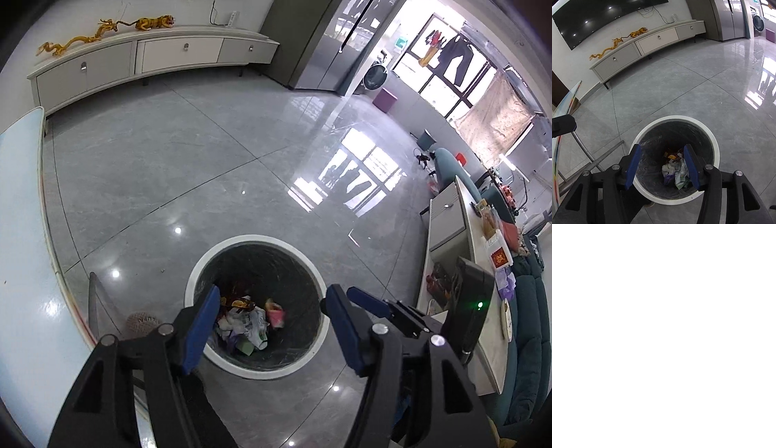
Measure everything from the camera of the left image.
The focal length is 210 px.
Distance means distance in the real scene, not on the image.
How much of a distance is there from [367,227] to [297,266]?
27.44 inches

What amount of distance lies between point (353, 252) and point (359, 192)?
1.376 ft

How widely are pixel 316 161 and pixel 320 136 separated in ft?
1.025

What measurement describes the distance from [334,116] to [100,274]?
1.898 meters

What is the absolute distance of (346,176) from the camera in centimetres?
112.1

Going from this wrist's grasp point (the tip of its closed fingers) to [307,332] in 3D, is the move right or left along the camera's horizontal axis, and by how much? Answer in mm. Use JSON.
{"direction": "right", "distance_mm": 66}

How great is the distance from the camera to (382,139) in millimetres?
1804

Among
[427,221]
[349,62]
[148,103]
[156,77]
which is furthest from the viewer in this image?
[349,62]

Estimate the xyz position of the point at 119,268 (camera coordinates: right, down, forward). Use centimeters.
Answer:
(-43.7, 10.3, 48.7)

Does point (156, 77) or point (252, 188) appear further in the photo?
point (156, 77)

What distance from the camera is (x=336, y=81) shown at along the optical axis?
5.954ft

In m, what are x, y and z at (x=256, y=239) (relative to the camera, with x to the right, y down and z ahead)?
(-0.030, 0.012, 0.388)

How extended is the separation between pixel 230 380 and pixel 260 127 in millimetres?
1137

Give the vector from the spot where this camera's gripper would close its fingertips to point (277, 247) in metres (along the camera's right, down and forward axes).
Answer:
(0.008, -0.006, 0.268)

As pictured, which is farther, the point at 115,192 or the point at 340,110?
the point at 340,110

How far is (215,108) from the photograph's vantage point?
3.358 feet

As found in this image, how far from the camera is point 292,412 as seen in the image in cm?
44.8

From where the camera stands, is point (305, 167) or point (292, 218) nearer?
point (292, 218)

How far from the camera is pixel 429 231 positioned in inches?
36.71

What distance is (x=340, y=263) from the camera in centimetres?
78.7

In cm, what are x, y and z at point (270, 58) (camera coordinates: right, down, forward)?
(-2.3, -151.1, 138.4)

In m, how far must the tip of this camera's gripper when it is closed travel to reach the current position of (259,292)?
0.397

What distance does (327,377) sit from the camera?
0.536m

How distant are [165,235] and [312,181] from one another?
688 mm

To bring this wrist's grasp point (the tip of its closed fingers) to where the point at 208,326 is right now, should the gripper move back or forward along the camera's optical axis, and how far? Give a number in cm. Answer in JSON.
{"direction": "back", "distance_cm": 3.5}

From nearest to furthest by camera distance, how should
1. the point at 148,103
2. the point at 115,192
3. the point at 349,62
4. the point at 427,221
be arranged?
the point at 115,192 < the point at 148,103 < the point at 427,221 < the point at 349,62

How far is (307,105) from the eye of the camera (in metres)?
1.491
